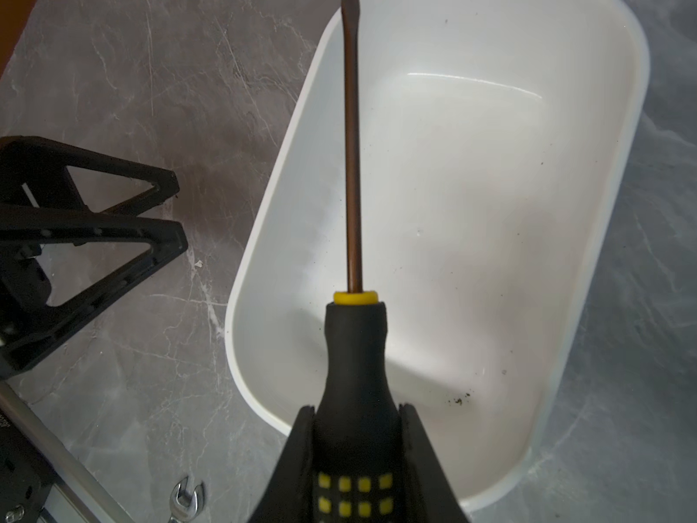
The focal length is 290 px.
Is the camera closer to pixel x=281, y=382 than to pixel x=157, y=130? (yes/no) Yes.
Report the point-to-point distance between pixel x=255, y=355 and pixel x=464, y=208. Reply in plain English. The distance is about 16 cm.
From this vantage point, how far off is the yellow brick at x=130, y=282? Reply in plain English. I don't see any yellow brick in this image.
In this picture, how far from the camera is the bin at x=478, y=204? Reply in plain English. Approximately 20 cm.
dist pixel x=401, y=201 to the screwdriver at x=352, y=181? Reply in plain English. Best guess: 12 cm.
